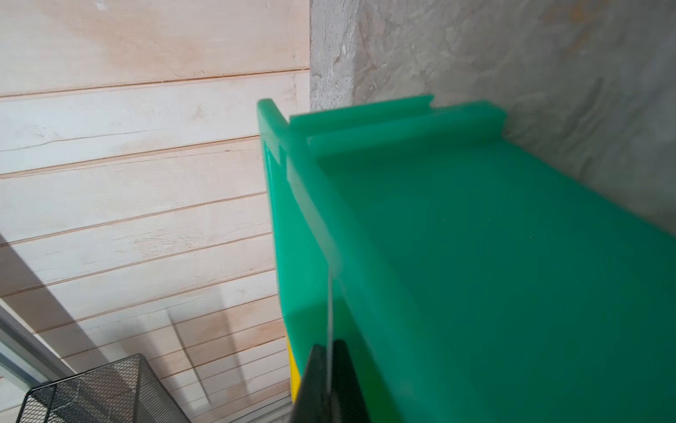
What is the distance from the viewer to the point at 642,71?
0.068 m

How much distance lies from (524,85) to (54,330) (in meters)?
0.556

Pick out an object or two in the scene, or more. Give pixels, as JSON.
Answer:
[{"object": "thin credit card", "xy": [329, 306]}, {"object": "green bin", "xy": [513, 274]}]

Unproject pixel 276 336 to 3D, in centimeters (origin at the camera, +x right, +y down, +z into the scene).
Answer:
(-12.5, 23.3, 59.1)

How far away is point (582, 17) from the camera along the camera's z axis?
75 millimetres

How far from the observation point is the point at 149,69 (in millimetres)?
247

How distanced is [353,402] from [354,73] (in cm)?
17.5

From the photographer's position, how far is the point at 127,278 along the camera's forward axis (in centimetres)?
37.5

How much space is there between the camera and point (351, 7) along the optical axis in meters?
0.173

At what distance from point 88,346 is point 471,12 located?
58.1 centimetres

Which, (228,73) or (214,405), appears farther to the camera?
(214,405)

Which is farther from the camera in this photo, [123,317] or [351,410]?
[123,317]

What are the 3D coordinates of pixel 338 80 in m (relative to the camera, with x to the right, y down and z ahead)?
(-0.001, -0.093, 0.214)

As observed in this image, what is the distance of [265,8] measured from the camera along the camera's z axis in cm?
25.0

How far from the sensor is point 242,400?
2.289ft

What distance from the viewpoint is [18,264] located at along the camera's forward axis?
30.8cm

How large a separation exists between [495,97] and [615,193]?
0.144 feet
